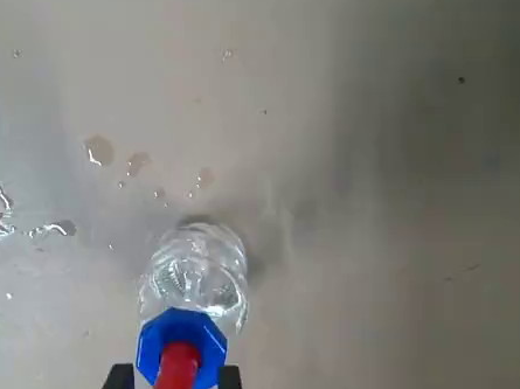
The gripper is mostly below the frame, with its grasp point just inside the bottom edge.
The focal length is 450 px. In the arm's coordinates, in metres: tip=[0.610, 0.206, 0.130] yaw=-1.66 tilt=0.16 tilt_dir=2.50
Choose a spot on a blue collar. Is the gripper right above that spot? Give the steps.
Blue collar: pixel (208, 340)
Where the gripper would land: (177, 387)
Error right in the image ≈ 0.008 m
Error up in the image ≈ 0.007 m
Image right, in the arm's axes = (cos(yaw), sin(yaw)) = (cos(-1.66), sin(-1.66)) = (-0.089, -0.996)
Image up, in the arm's axes = (-sin(yaw), cos(yaw)) = (0.996, -0.089)
Move = error right · image right + error up · image up = 0.008 · (-0.089, -0.996) + 0.007 · (0.996, -0.089) = (0.006, -0.009) m
New position = tip + move = (0.610, 0.206) + (0.006, -0.009) = (0.616, 0.197) m
Distance to move = √(0.006² + (-0.009)²) = 0.011 m
Lined up (within 0.02 m)? 0.011 < 0.02, so yes
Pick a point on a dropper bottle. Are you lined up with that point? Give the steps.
Dropper bottle: pixel (195, 273)
Where the gripper would land: (177, 387)
Error right in the image ≈ -0.001 m
Error up in the image ≈ 0.019 m
Image right, in the arm's axes = (cos(yaw), sin(yaw)) = (cos(-1.66), sin(-1.66)) = (-0.089, -0.996)
Image up, in the arm's axes = (-sin(yaw), cos(yaw)) = (0.996, -0.089)
Move = error right · image right + error up · image up = -0.001 · (-0.089, -0.996) + 0.019 · (0.996, -0.089) = (0.019, -0.001) m
New position = tip + move = (0.610, 0.206) + (0.019, -0.001) = (0.629, 0.205) m
Distance to move = √(0.019² + (-0.001)²) = 0.019 m
Lined up (within 0.02 m)? 0.019 < 0.02, so yes
